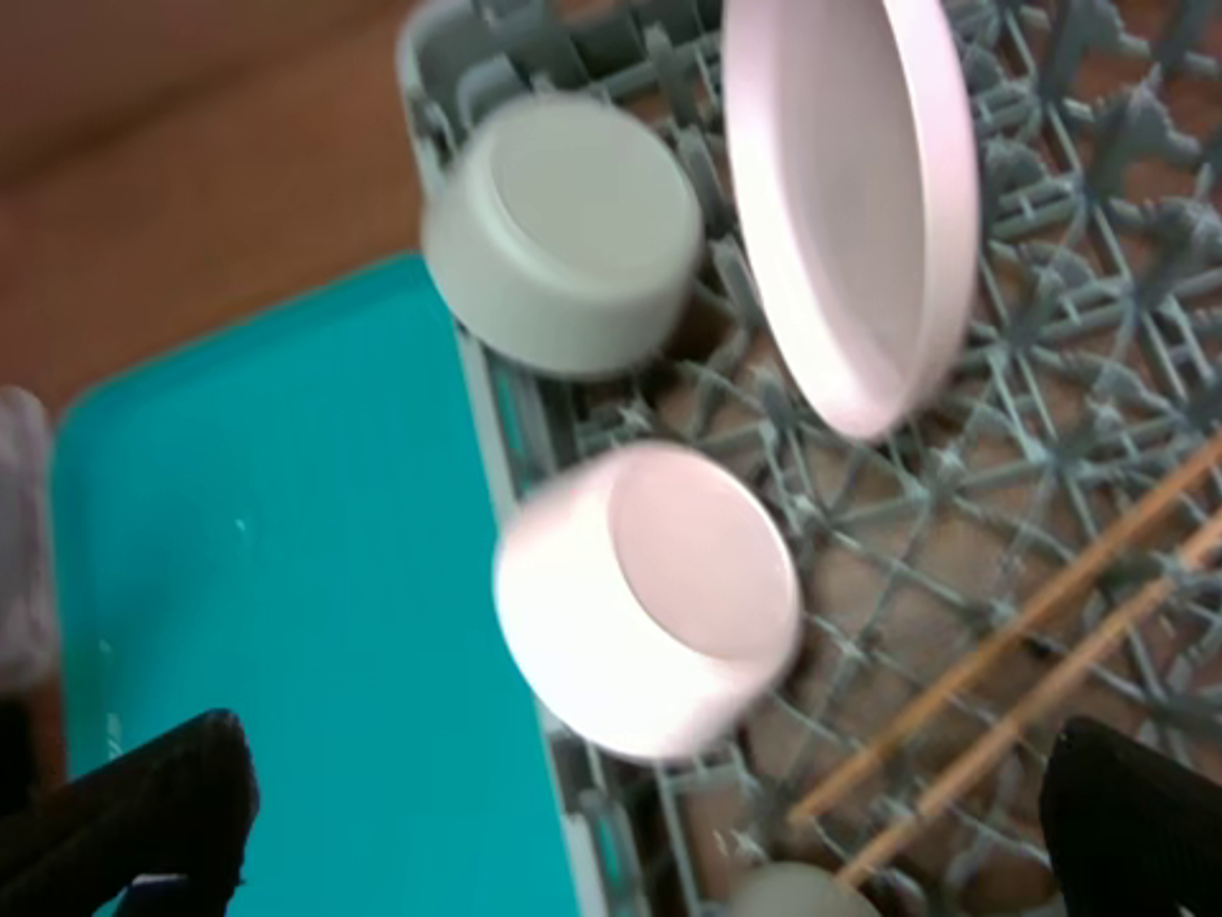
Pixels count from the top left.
Tell me if the white bowl would slide into a 4 cm opening without touching the sides. Write 1 for yes and 0 for no.
Answer:
0
camera to the pink plate distance pls
Answer in cm. Just the number.
Answer:
30.1
For the log: distance between the chopsticks near x=1088, y=658 and the pink plate near x=859, y=207? Answer in cm. Just the number.
Answer:
19.5
